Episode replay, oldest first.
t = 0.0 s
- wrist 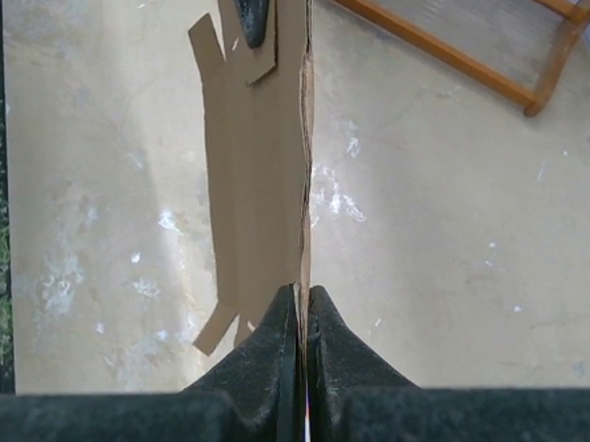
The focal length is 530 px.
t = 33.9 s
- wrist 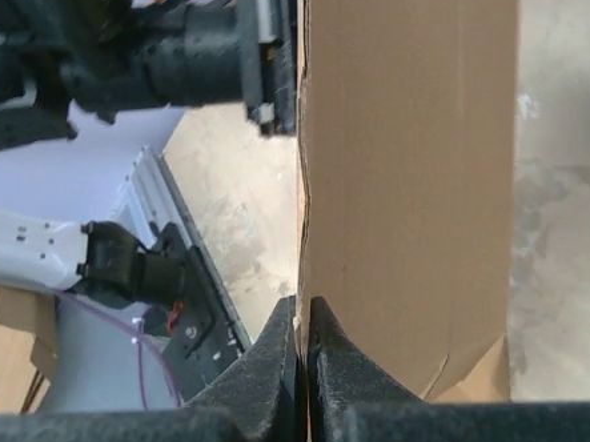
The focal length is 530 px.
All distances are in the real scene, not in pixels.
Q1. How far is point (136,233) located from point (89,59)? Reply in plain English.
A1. Just about 56.9 cm.

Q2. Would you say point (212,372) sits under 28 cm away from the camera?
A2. no

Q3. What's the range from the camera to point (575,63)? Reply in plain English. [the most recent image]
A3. Depth: 37.3 cm.

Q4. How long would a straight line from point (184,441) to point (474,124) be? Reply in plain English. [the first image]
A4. I get 62.8 cm.

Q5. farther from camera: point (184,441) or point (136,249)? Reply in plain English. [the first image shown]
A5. Probably point (136,249).

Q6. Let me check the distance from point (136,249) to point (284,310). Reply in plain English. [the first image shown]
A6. Looks like 40.0 cm.

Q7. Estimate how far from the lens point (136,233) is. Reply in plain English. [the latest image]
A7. 83.2 cm from the camera.

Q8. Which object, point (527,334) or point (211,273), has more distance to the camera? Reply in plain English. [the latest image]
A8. I'd go with point (211,273).

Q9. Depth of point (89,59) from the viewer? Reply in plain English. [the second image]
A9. Maybe 29.1 cm.

